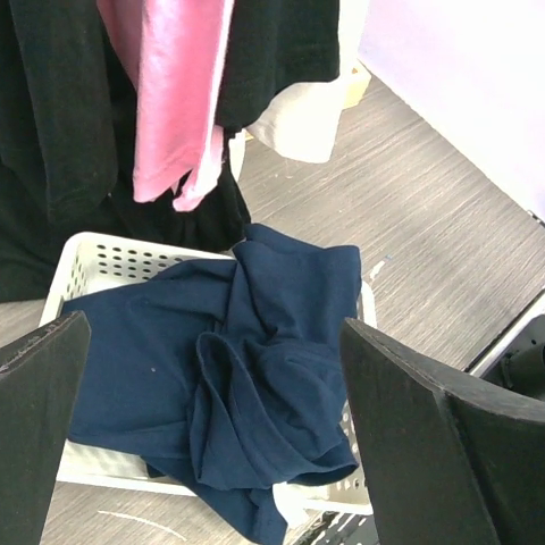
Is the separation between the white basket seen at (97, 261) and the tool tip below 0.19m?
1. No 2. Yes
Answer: 1. No
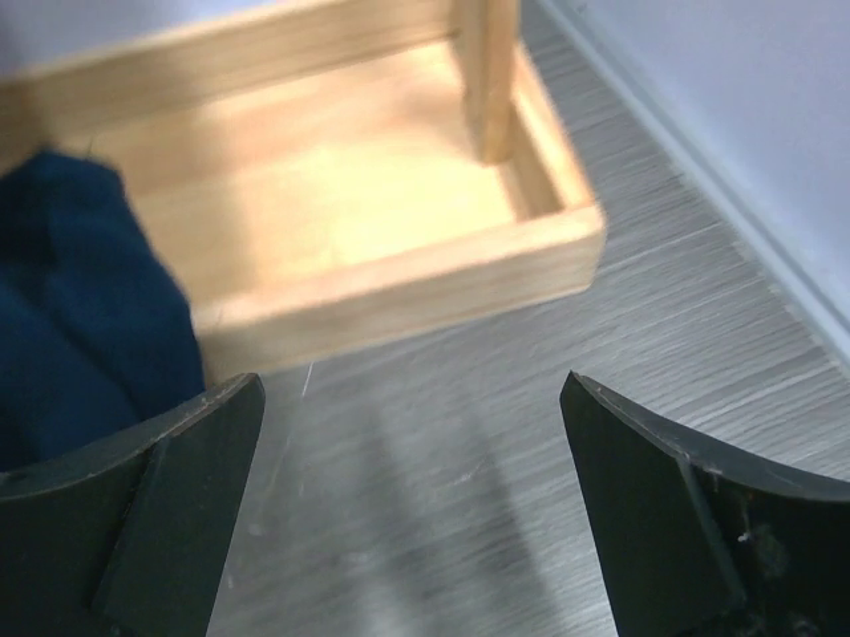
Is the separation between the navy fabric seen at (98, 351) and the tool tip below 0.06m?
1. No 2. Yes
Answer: 1. No
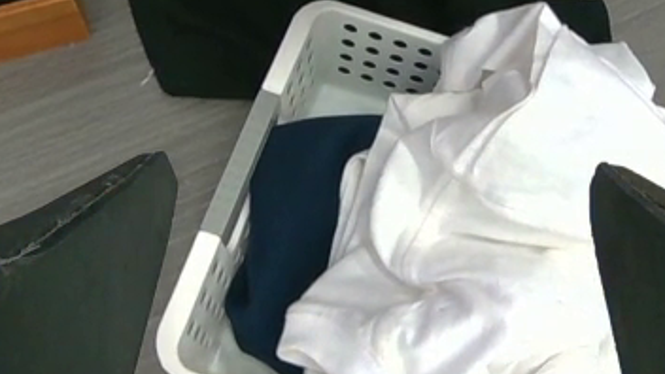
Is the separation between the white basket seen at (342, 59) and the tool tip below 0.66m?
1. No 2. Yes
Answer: 2. Yes
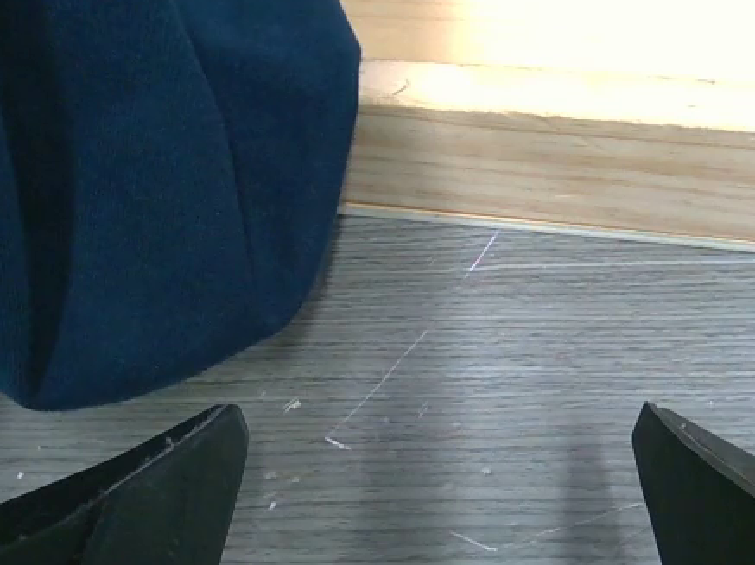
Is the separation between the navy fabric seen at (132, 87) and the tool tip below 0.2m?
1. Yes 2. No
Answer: 1. Yes
